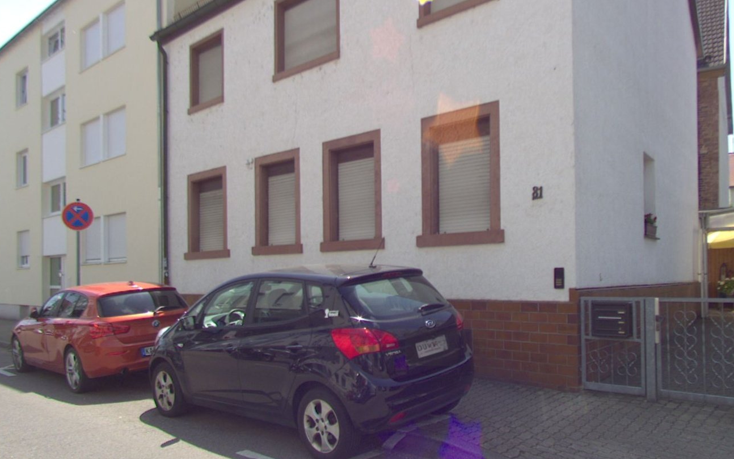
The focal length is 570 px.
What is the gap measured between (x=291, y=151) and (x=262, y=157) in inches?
33.2

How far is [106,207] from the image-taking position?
1582 cm

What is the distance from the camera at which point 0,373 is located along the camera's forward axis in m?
9.54

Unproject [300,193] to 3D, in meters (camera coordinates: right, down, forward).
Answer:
(-1.16, -0.61, 10.17)

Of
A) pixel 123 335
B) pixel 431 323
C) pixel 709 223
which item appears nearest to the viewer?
pixel 431 323

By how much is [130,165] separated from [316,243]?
7.60 m

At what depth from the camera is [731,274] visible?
16.2 metres

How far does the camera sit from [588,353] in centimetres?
652

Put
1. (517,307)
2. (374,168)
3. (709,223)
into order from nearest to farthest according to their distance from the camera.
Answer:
(517,307)
(374,168)
(709,223)

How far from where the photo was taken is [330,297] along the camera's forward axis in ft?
17.1

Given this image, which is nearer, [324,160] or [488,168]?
[488,168]

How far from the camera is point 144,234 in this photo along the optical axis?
14320 millimetres

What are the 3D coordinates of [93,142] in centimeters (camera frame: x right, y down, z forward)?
(-783, -242, 1684)

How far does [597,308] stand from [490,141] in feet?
8.72

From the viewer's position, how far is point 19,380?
349 inches

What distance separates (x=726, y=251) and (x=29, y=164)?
22709 mm

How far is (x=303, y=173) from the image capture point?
10.1m

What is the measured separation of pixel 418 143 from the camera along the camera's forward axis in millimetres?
8450

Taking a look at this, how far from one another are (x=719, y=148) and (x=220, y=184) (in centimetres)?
1702

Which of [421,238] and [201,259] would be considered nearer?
[421,238]

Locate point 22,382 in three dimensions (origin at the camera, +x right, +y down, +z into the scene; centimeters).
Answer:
(-527, 228, 879)

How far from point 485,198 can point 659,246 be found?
468 cm

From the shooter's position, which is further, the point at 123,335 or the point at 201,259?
the point at 201,259
